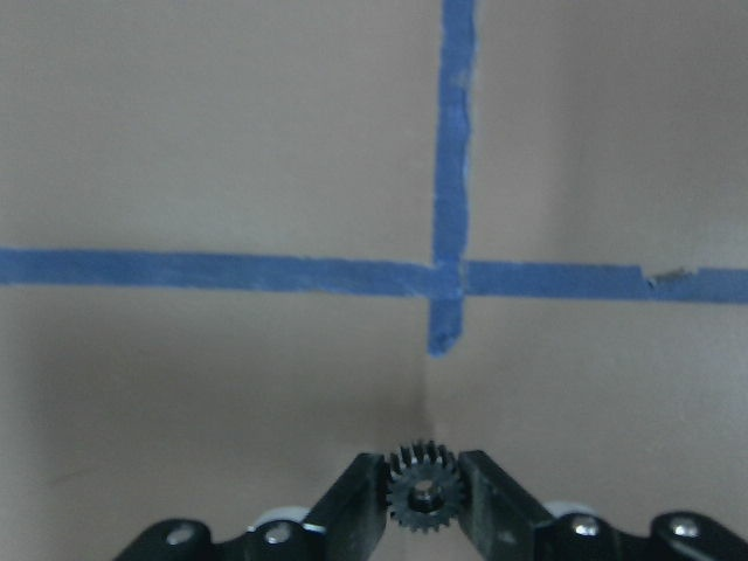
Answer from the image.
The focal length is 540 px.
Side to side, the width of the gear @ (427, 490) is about 0.02m.
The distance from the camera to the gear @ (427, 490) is 0.14m.
